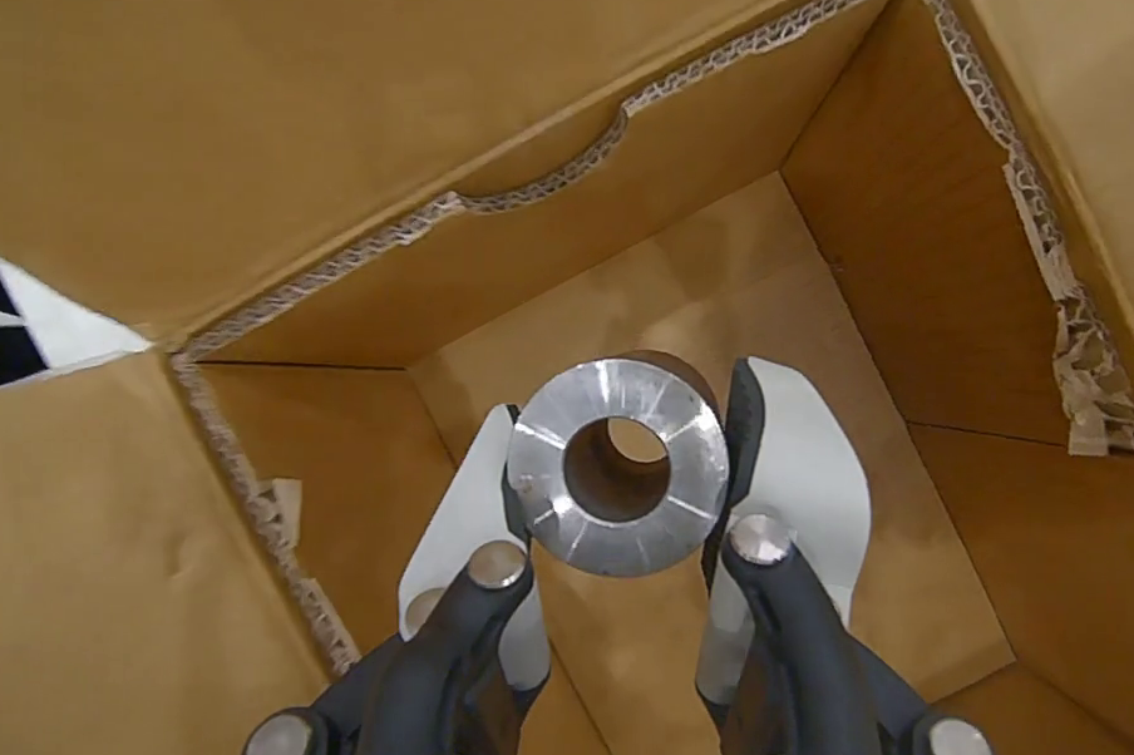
the metal bushing at x=555, y=511 how wide
I need it in inches.
~1.4 in
Depth of the metal bushing at x=555, y=511 from the viewer? I need it in inches.
~4.0 in
